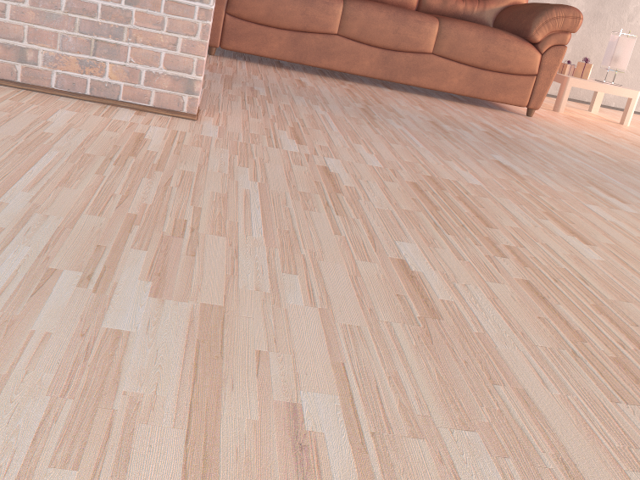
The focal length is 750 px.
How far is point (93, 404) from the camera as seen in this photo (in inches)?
32.7

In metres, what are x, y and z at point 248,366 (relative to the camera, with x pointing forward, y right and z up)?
(0.99, -0.09, -0.17)

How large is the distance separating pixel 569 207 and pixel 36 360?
6.08ft

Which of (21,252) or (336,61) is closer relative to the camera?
(21,252)

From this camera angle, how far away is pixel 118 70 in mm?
2345

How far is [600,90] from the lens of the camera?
516 centimetres

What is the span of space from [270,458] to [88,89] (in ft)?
6.01

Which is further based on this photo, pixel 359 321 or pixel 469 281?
pixel 469 281

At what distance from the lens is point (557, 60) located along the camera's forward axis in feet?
14.5

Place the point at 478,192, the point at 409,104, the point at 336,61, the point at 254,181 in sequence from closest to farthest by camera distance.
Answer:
the point at 254,181 → the point at 478,192 → the point at 409,104 → the point at 336,61

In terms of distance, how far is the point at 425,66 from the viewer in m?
4.36

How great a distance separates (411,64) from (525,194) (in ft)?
7.01

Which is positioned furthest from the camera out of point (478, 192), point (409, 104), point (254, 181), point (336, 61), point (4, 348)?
point (336, 61)

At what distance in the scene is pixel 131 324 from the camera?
3.37ft

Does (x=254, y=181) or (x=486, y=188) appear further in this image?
(x=486, y=188)

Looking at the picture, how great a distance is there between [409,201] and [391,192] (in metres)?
0.08

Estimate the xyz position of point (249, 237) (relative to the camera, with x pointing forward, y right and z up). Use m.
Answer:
(1.47, -0.14, 0.01)

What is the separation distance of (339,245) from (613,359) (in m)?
0.55

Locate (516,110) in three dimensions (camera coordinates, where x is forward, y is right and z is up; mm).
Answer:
(4741, 1220, 804)

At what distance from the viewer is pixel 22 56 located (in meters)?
2.30

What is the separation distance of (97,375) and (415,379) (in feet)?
1.43

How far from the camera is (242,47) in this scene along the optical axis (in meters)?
4.21

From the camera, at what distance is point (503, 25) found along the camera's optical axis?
477cm
